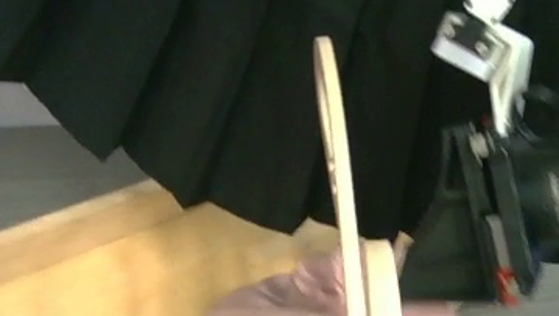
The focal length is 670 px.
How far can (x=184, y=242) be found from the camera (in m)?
0.539

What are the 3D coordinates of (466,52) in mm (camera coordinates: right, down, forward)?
(85, -48, 300)

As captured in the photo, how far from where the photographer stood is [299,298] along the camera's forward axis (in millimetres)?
505

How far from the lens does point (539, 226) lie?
0.931 ft

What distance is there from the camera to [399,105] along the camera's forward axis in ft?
1.257

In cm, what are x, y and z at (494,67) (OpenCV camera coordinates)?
(9.7, -4.1, 29.5)

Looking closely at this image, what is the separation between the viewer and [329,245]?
545 millimetres

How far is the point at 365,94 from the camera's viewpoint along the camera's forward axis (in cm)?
38.7

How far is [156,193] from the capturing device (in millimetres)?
536

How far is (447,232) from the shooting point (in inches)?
11.93

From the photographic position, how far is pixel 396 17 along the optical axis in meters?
0.362
